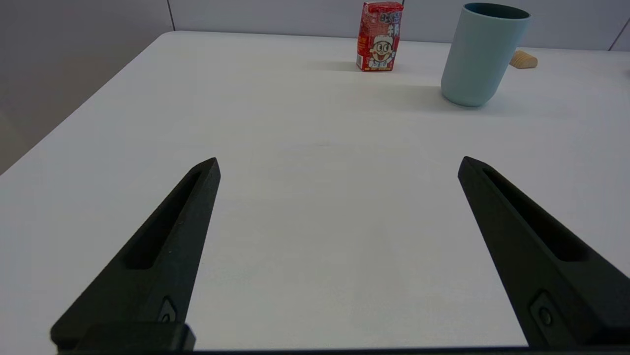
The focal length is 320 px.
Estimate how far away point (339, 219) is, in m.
0.246
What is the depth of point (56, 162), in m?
0.283
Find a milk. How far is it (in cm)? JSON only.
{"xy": [378, 36], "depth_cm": 43.5}
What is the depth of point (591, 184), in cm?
29.4
